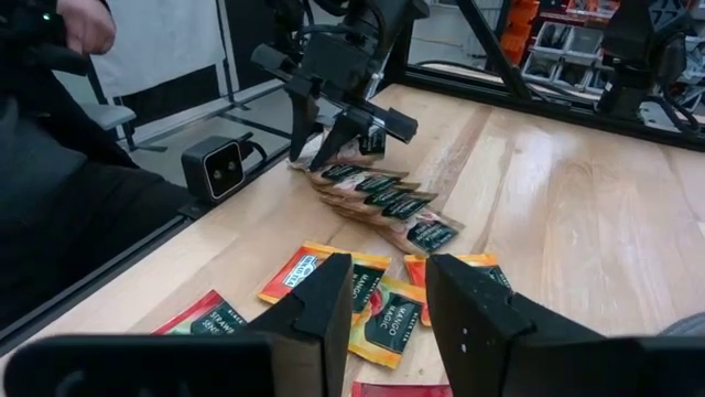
In the image, to move the orange-yellow packet at [483, 260] to the mango packet at [380, 332], is the direction down or up?
Answer: down
If I jog the gripper right, will it be heading away from the orange-yellow packet at [483, 260]?
Answer: no
which way from the gripper is the red packet at [212, 318] in the image, left or right?
Answer: left
